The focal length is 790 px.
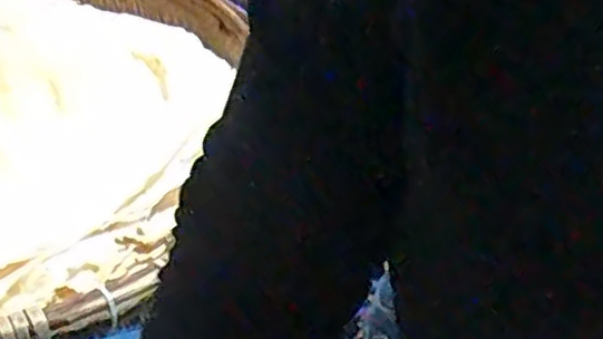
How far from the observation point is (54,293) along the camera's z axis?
22.82 inches

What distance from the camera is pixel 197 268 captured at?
14.16 inches

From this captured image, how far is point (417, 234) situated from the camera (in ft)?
1.24

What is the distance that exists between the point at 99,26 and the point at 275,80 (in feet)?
2.13

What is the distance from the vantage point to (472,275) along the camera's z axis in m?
0.38

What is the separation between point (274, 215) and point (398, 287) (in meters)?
0.07

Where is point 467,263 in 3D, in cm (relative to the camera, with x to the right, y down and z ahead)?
(7.4, 4.4, 37.8)

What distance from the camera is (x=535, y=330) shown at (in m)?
0.38

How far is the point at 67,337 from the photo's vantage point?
515 millimetres

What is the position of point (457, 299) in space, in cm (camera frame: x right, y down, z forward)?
(7.0, 6.0, 37.9)

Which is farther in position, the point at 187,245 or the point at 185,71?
the point at 185,71

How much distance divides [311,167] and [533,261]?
108 mm

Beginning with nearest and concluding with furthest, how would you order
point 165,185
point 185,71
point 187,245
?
point 187,245
point 165,185
point 185,71

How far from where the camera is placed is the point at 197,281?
36.1 centimetres

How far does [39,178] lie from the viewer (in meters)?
0.75

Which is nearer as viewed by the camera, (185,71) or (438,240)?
(438,240)

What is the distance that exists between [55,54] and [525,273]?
2.181 ft

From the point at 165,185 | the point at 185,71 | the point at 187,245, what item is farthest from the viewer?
the point at 185,71

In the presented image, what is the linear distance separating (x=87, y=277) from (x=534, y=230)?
0.36 m

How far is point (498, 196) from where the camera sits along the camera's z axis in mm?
375

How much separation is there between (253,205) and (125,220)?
30.5 cm

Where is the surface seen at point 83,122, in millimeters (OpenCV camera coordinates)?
(-230, -51, 819)
